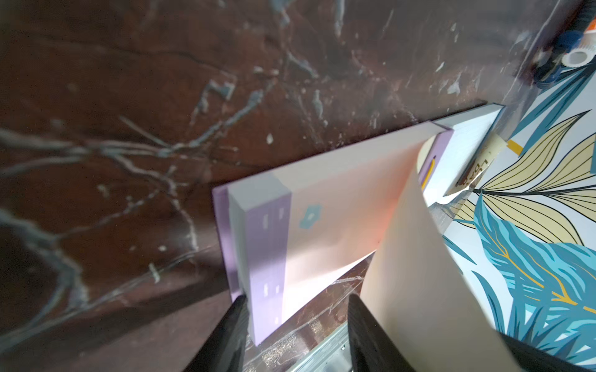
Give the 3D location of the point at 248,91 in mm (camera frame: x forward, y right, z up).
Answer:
(61, -14, 26)

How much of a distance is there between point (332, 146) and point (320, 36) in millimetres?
42

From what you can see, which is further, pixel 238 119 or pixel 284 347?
pixel 284 347

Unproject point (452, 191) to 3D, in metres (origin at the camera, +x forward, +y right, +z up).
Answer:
(0.249, 0.185, -0.006)

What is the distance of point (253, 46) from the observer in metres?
0.056

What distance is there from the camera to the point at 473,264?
0.576 m

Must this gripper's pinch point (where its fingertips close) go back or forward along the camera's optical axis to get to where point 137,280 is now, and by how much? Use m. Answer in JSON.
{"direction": "back", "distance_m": 0.027}

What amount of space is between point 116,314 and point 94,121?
0.204ft

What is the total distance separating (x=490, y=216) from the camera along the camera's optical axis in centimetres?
54.0

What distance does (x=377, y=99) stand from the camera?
0.332ft

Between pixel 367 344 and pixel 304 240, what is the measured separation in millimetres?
41

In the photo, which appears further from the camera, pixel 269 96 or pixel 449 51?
pixel 449 51

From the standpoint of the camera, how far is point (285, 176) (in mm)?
77

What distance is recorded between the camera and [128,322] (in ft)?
0.245

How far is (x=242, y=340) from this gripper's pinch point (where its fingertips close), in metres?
0.026

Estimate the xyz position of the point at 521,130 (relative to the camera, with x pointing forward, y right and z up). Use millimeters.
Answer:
(483, 522, 120)

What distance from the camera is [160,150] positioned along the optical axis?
55 millimetres

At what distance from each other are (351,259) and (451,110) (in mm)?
136

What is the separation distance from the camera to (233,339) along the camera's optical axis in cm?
7.3

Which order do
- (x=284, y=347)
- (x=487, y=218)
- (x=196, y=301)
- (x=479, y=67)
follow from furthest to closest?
(x=487, y=218) → (x=284, y=347) → (x=479, y=67) → (x=196, y=301)

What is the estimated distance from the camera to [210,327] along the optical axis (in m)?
0.107

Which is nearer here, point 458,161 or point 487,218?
point 458,161

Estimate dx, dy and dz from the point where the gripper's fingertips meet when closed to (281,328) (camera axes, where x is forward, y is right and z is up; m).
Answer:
(0.073, -0.013, -0.058)

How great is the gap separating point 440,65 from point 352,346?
0.147 metres

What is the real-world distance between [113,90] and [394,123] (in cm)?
12.4

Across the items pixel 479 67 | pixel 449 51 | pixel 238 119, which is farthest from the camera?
pixel 479 67

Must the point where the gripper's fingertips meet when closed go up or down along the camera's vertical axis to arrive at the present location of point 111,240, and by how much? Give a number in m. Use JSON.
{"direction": "up", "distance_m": 0.036}
